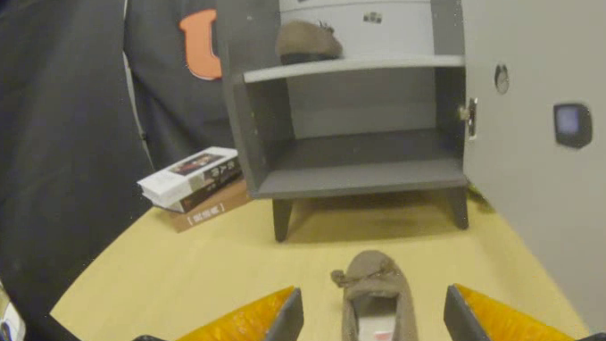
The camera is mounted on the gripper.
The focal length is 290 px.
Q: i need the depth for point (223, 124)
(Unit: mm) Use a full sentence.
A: In camera coordinates, point (223, 124) has a depth of 944 mm.
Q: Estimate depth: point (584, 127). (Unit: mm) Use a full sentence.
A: From the viewpoint of this photo, point (584, 127) is 135 mm away.
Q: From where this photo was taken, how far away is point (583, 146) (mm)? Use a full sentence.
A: Point (583, 146) lies at roughly 139 mm from the camera.
